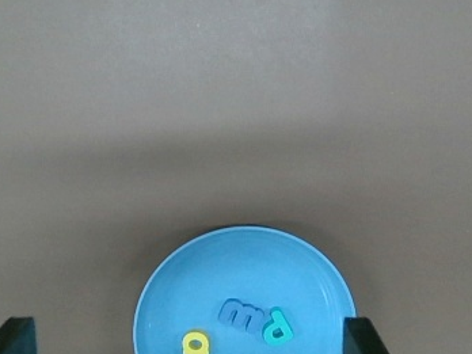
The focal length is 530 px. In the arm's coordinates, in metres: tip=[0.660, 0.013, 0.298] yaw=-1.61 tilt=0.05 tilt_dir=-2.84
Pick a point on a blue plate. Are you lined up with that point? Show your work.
Blue plate: at (242, 311)
Going straight down, the gripper lands at: (206, 153)
Error right in the image ≈ 0.030 m
Error up in the image ≈ -0.142 m
Image right, in the arm's axes = (cos(yaw), sin(yaw)) = (cos(-1.61), sin(-1.61)) = (-0.039, -0.999)
Image up, in the arm's axes = (-sin(yaw), cos(yaw)) = (0.999, -0.039)
Move = error right × image right + error up × image up = 0.030 × (-0.039, -0.999) + (-0.142) × (0.999, -0.039) = (-0.143, -0.024) m
Target = tip + move = (0.660, 0.013) + (-0.143, -0.024) = (0.517, -0.011) m
Length of the move = √((-0.143)² + (-0.024)²) = 0.145 m
Lined up (within 0.02 m)? 0.145 ≥ 0.02, so no
